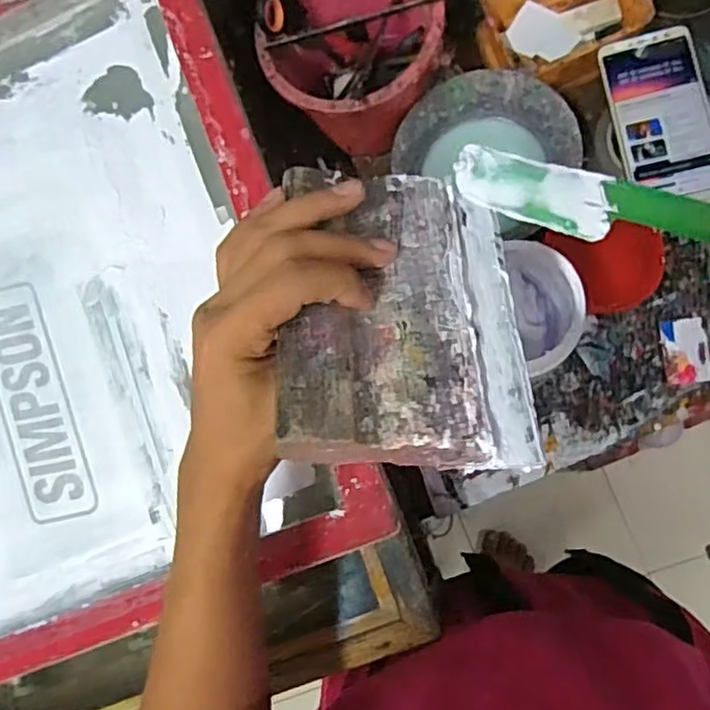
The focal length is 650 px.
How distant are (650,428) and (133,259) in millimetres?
456

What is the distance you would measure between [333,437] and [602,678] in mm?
176

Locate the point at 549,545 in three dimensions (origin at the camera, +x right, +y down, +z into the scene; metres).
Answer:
(0.389, 0.387, 1.273)

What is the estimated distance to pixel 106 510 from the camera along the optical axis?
1.602 ft

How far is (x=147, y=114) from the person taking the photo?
1.755 ft

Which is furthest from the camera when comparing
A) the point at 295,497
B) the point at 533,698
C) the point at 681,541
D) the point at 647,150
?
the point at 681,541

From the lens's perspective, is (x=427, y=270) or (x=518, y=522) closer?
(x=427, y=270)

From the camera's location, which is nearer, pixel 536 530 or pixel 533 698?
pixel 533 698

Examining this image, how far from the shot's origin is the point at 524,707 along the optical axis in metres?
0.282

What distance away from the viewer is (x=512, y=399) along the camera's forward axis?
29.5 cm

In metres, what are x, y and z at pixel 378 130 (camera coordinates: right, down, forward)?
(0.021, -0.192, 0.591)

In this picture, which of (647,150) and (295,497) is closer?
(295,497)

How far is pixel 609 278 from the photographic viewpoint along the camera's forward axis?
1.947 feet

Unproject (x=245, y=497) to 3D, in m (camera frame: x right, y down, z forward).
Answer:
(-0.056, 0.074, 0.327)

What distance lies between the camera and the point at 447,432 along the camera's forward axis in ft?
0.893

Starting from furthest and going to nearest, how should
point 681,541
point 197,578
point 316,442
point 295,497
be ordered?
point 681,541
point 295,497
point 197,578
point 316,442

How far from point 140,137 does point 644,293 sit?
44.6 cm

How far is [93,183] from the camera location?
531mm

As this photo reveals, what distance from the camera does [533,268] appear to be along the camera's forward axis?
0.545m

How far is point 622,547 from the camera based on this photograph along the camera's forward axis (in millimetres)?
1249

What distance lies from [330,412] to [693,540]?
3.995ft

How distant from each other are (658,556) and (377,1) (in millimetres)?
1102
